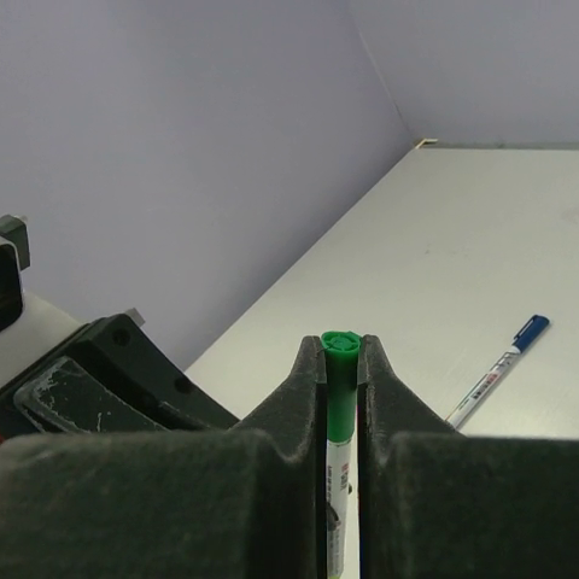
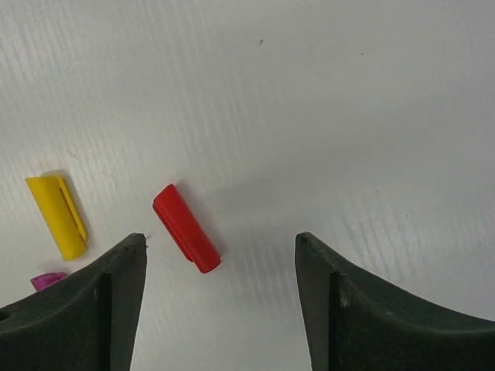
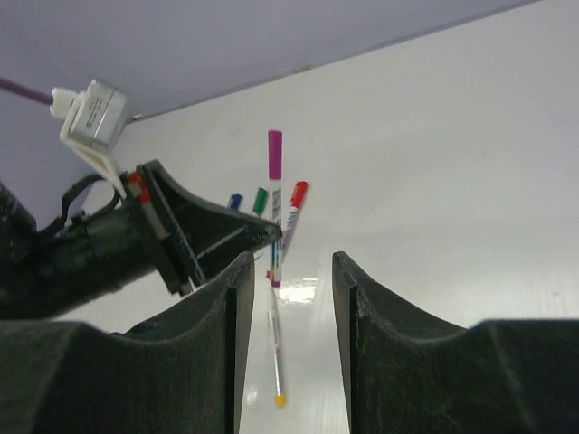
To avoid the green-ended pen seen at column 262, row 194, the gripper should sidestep right.
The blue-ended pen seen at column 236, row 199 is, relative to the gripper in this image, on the left.
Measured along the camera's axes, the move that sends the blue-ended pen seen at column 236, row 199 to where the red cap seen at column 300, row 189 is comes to 94 mm to the right, 9 mm up and 52 mm back.
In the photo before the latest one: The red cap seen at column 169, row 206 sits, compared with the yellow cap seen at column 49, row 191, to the right in the photo.
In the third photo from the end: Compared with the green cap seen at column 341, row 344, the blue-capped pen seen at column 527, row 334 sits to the right in the photo.
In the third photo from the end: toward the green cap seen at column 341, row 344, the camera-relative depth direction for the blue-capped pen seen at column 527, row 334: closer
